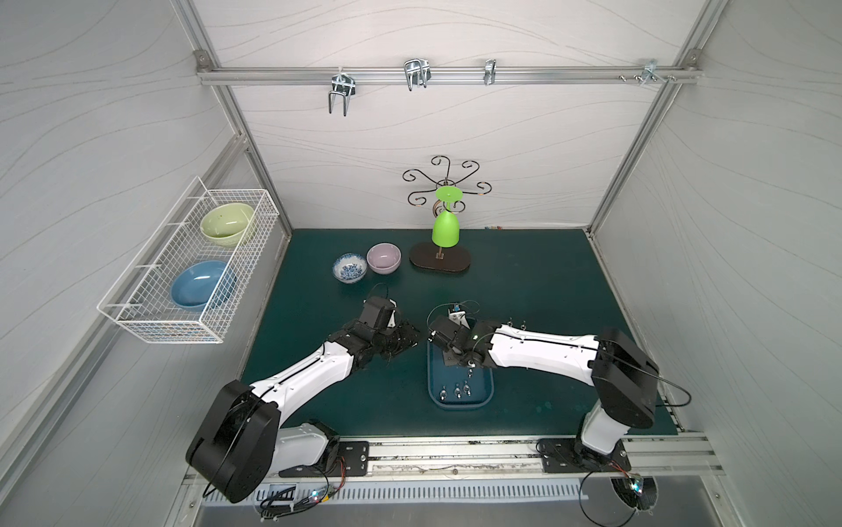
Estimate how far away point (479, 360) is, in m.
0.601
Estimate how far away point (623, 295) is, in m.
1.105
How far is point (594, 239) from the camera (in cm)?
127.6
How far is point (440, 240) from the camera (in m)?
0.972
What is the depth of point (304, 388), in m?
0.499
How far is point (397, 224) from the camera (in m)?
1.245
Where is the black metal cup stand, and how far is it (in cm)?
(444, 253), 113.7 cm
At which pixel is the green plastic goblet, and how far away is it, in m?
(446, 224), 0.927 m
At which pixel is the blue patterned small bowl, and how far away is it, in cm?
(348, 268), 110.3 cm
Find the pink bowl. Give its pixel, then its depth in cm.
(384, 258), 110.3 cm
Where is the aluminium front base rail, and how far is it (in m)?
(522, 455), 0.772 m
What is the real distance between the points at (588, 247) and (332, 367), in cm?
102.2
